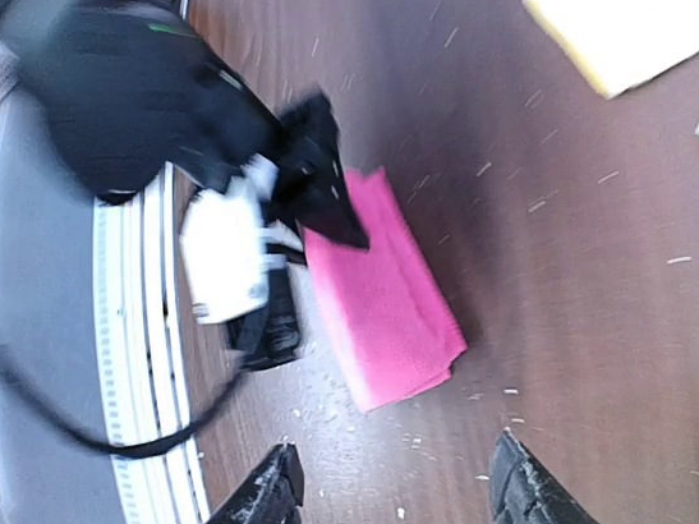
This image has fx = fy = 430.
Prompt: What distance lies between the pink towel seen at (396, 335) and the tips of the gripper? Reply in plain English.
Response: The gap between the jaw tips and the pink towel seen at (396, 335) is about 192 millimeters.

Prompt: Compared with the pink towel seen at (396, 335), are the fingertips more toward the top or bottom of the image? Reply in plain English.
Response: The fingertips are nearer the bottom of the image than the pink towel seen at (396, 335).

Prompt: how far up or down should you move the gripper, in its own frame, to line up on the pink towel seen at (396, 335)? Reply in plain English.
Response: For the arm to point straight at the pink towel seen at (396, 335), its up/down shift in the end effector's frame is 88 millimeters down.

